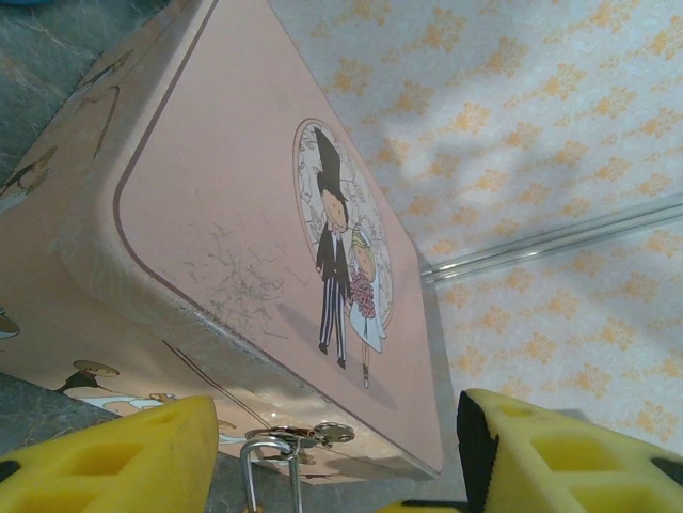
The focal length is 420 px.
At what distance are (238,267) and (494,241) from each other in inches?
31.48

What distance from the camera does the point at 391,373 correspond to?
214mm

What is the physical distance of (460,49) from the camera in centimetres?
52.1

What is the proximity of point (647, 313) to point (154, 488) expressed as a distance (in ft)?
2.754

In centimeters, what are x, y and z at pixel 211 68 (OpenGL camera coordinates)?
(-4.2, 6.3, -13.9)

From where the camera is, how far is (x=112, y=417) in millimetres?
165

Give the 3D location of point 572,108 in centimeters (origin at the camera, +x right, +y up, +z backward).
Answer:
(33.7, 21.3, -59.4)

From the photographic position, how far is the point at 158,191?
0.101 meters

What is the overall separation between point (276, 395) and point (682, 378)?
750 mm

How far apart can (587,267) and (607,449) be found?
829 mm

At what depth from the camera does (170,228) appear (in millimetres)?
101

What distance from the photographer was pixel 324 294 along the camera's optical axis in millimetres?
169

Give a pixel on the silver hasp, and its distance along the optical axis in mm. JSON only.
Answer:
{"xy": [311, 434], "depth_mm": 166}

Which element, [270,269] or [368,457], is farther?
[368,457]

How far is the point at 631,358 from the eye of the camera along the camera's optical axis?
2.220 feet

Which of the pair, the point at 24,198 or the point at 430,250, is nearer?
the point at 24,198

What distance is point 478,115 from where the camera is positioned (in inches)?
23.70

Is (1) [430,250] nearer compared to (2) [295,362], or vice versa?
(2) [295,362]
